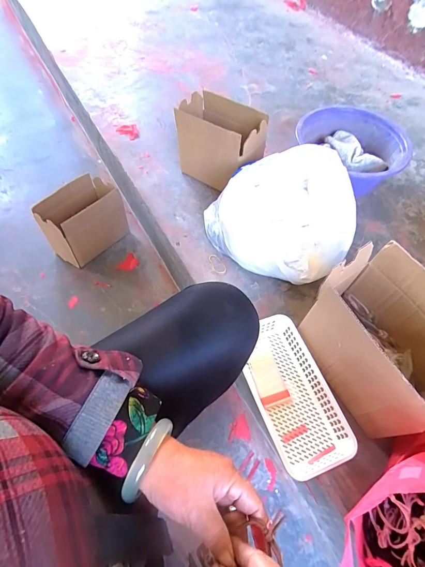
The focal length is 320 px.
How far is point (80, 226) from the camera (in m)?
0.86
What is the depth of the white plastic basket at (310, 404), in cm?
59.0
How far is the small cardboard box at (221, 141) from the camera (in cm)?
80.8
